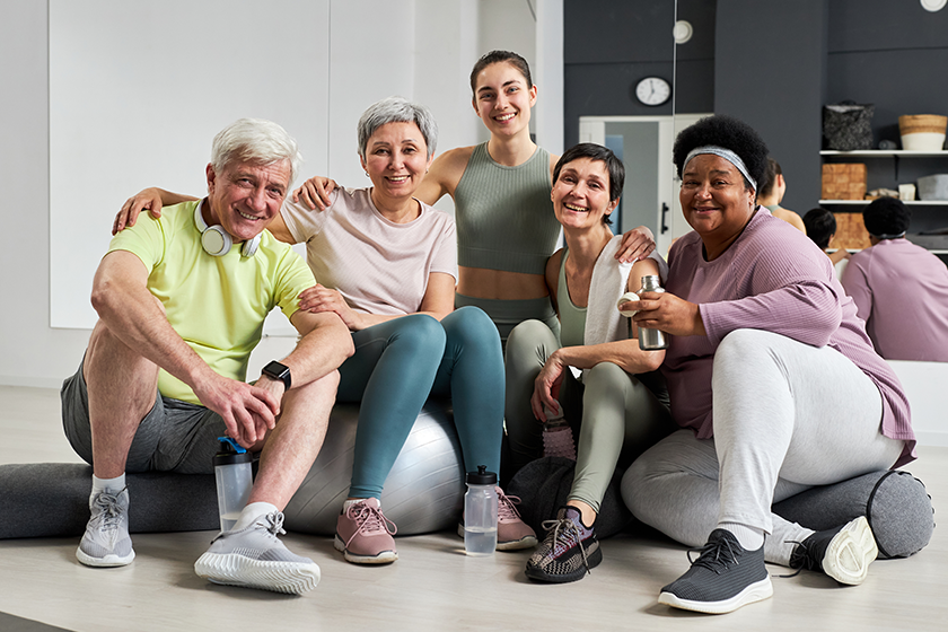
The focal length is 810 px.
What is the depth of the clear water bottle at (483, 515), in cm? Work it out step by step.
Edge pixels: (480, 464), (480, 556)
Actual size ≈ 20.9 cm
Apparent size = 556 - 464 = 92 px
Distance = focal length × actual size / apparent size = 810 × 20.9 / 92 = 184.0 cm
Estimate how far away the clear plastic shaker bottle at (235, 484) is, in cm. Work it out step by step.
Edge pixels: (227, 436), (230, 530)
Actual size ≈ 19.0 cm
Apparent size = √((230 - 227)² + (530 - 436)²) = 94 px
Distance = focal length × actual size / apparent size = 810 × 19.0 / 94 = 163.7 cm
